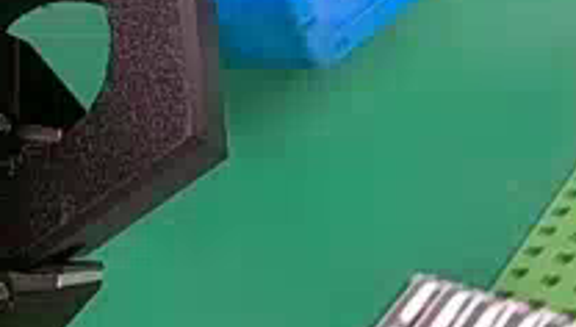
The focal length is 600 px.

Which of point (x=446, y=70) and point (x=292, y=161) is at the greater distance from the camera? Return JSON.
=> {"value": "point (x=446, y=70)"}
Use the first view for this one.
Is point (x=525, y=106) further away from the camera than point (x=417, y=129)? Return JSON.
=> {"value": true}
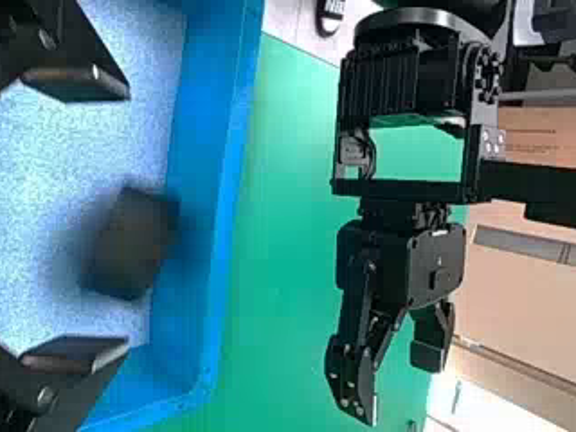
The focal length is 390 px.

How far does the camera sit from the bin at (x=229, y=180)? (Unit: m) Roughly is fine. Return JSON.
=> {"value_m": 0.34}
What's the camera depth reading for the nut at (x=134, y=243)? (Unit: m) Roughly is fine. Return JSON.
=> {"value_m": 0.32}
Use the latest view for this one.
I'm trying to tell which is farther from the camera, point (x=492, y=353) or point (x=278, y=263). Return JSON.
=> {"value": "point (x=492, y=353)"}
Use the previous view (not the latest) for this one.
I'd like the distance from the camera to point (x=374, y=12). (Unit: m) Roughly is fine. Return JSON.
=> {"value_m": 0.47}
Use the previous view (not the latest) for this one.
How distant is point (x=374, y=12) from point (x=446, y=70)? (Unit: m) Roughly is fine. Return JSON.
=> {"value_m": 0.27}
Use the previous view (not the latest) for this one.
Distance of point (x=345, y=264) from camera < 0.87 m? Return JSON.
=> {"value": true}
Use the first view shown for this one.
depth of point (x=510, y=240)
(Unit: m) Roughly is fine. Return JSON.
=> {"value_m": 0.88}
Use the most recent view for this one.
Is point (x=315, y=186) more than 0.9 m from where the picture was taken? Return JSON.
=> {"value": false}
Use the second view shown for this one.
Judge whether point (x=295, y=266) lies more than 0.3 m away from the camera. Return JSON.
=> {"value": true}
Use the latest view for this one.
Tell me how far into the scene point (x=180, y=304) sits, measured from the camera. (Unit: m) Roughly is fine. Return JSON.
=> {"value_m": 0.37}
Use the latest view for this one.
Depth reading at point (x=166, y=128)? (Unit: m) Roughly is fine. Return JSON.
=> {"value_m": 0.38}
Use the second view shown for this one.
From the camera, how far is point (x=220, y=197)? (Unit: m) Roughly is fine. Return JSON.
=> {"value_m": 0.34}
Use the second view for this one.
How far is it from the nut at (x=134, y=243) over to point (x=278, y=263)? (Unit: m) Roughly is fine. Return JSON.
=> {"value_m": 0.24}
